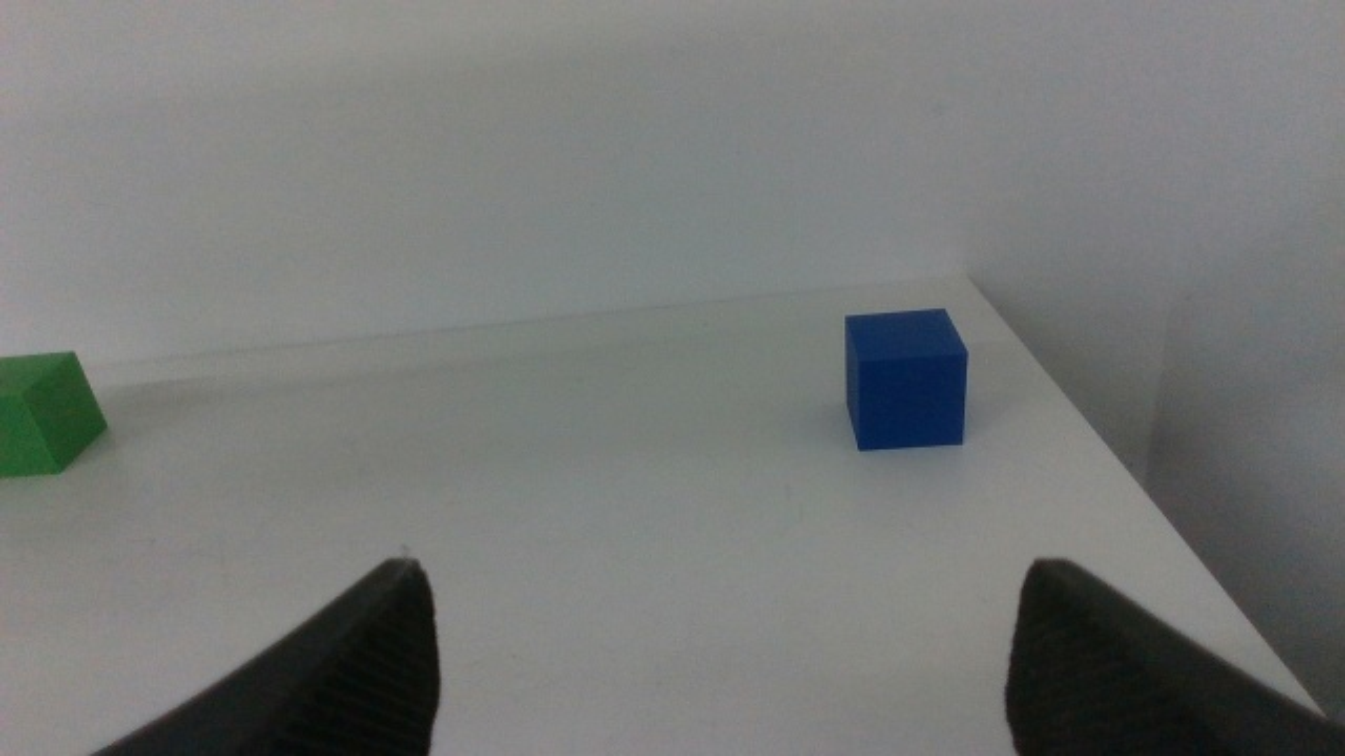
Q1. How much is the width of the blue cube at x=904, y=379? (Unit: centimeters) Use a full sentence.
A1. The true width of the blue cube at x=904, y=379 is 5.5 centimetres.

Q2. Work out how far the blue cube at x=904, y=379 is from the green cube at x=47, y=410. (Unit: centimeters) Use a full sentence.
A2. In the real scene, the blue cube at x=904, y=379 and the green cube at x=47, y=410 are separated by 45.9 centimetres, point to point.

